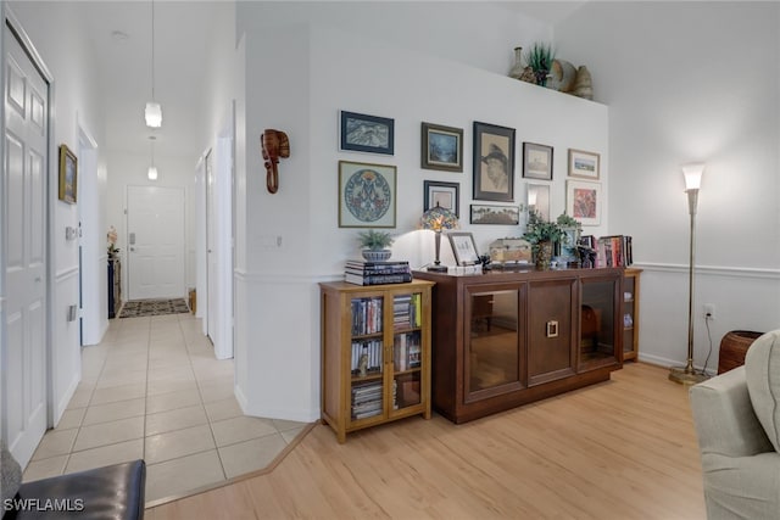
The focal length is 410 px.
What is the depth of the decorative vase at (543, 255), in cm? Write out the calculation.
Edges: (547, 240), (541, 270)
Physical size ≈ 22.3 cm
Size in pixels = √((547 − 541)² + (270 − 240)²) = 31 px
Depth = focal length × physical size ÷ size in pixels = 410 × 22.3 ÷ 31 = 294.9 cm
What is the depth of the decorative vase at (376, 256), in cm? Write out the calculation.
Edges: (361, 255), (392, 255)
Physical size ≈ 18.5 cm
Size in pixels = 392 − 361 = 31 px
Depth = focal length × physical size ÷ size in pixels = 410 × 18.5 ÷ 31 = 244.7 cm
